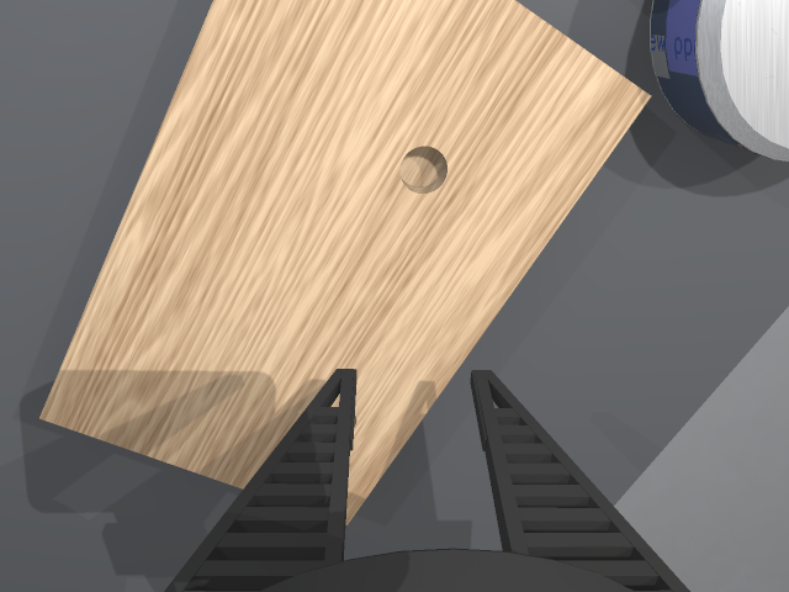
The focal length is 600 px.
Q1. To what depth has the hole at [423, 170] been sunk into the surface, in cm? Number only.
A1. 0.8

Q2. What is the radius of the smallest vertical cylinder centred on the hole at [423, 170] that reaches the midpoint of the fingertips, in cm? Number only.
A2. 4.8

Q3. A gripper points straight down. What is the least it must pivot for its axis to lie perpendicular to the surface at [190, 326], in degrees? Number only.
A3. 0

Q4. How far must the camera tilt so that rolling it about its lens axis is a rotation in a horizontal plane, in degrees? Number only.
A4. 26

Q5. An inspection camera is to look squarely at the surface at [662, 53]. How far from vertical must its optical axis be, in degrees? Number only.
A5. 90

